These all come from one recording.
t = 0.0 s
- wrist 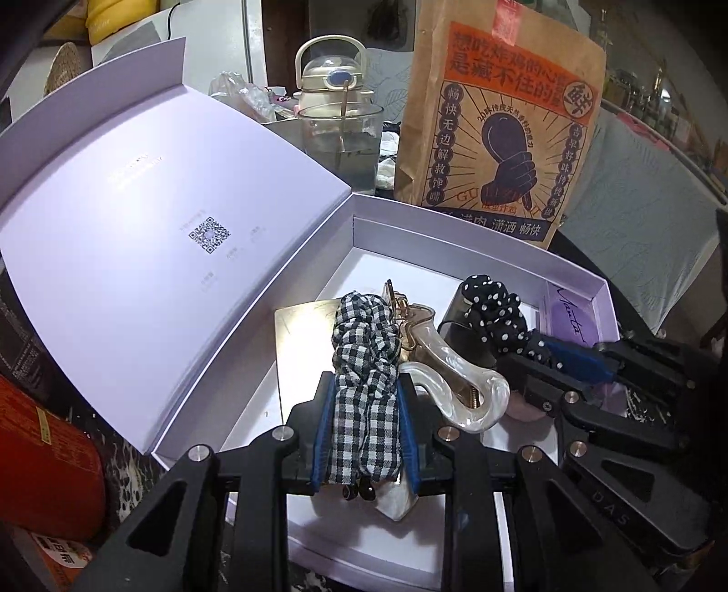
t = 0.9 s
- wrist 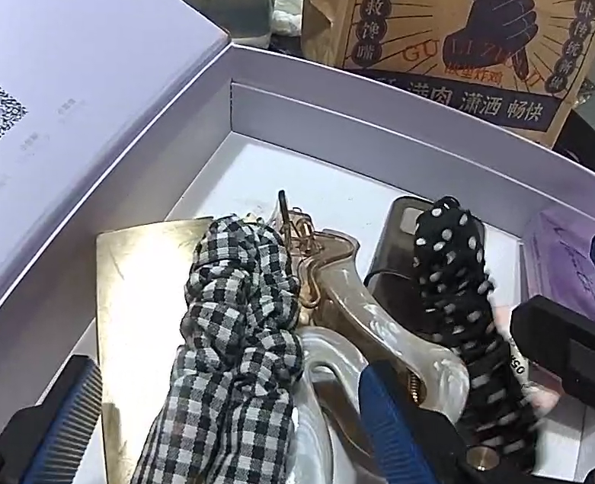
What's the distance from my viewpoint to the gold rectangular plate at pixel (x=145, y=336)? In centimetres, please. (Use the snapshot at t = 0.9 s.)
Approximately 13.5 cm

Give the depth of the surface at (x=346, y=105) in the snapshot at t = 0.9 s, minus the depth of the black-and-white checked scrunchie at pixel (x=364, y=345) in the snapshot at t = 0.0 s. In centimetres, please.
9.4 cm

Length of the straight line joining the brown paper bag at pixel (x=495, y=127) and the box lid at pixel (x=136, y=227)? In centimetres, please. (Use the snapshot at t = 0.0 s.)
Approximately 24.0 cm

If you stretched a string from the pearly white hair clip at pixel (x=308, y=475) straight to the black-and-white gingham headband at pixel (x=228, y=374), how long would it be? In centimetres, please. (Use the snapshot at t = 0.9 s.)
Approximately 3.8 cm

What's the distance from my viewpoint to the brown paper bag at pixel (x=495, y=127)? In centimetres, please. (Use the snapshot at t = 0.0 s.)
Approximately 15.3 cm

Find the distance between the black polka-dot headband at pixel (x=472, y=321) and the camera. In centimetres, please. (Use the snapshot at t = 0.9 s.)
Approximately 13.8 cm

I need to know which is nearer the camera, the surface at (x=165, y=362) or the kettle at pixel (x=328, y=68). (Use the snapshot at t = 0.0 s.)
The surface at (x=165, y=362)

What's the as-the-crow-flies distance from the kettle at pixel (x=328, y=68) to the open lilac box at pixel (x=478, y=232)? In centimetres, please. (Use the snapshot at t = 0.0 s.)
Approximately 27.1 cm

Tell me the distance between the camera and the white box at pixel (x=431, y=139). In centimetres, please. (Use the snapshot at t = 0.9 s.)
Approximately 20.7 cm

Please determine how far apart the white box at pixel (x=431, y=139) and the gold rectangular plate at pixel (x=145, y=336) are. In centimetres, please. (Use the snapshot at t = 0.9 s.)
Approximately 15.1 cm

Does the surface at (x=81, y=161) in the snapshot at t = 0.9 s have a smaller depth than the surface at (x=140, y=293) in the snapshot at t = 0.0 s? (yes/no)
No

